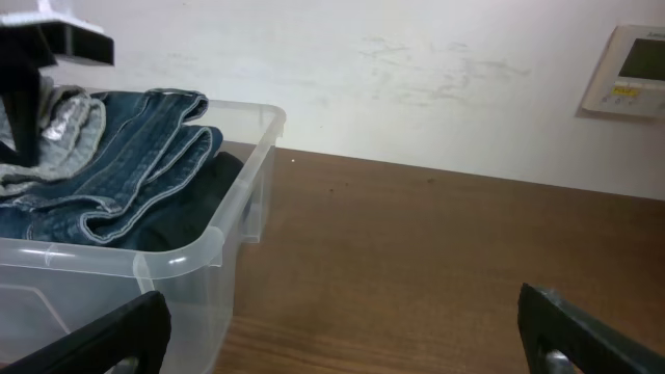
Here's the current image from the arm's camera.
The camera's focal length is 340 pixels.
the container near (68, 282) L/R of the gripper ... left
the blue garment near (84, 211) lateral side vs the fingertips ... left
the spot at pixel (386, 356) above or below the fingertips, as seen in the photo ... below
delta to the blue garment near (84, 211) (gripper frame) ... 15.5 cm to the left; 3.1 cm down; 11.2 cm forward
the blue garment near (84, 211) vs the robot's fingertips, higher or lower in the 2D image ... higher
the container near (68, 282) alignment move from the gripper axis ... 14.3 cm to the left; 5.2 cm down
